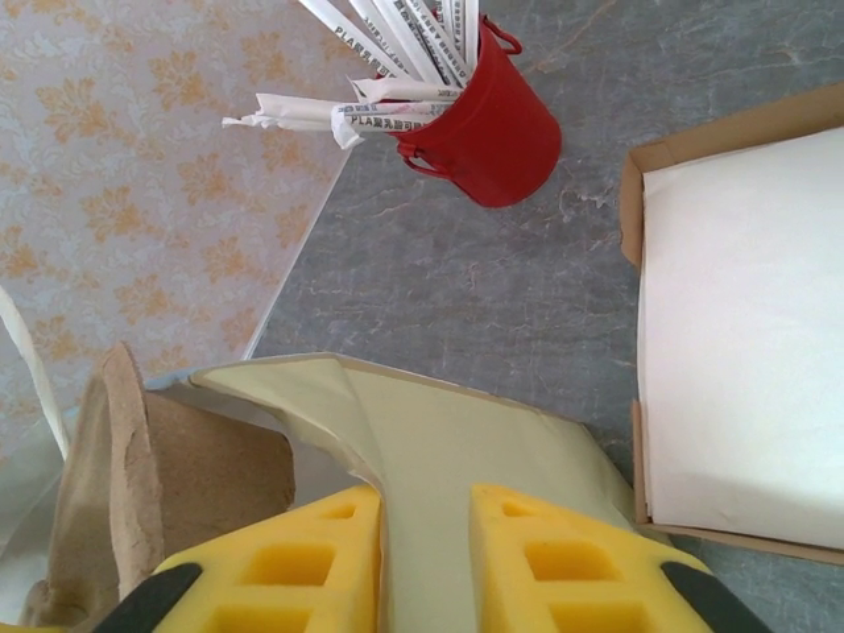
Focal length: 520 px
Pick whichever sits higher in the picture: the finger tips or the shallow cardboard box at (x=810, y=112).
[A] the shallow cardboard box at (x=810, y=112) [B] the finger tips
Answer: A
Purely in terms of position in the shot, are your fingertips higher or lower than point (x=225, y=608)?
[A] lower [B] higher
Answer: B
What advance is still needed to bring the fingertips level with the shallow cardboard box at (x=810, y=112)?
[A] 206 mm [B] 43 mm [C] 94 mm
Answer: A
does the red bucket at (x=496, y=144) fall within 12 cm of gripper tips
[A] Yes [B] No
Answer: B
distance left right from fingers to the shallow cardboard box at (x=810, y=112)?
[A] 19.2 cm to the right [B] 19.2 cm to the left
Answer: A
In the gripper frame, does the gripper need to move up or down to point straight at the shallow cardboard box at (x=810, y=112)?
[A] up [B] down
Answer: A
